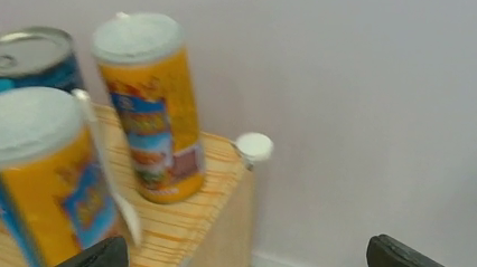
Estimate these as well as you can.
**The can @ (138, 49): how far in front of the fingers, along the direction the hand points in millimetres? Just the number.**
175

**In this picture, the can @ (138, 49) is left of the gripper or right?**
left

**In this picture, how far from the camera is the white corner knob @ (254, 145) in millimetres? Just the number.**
434

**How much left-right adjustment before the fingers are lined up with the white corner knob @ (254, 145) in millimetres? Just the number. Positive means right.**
4

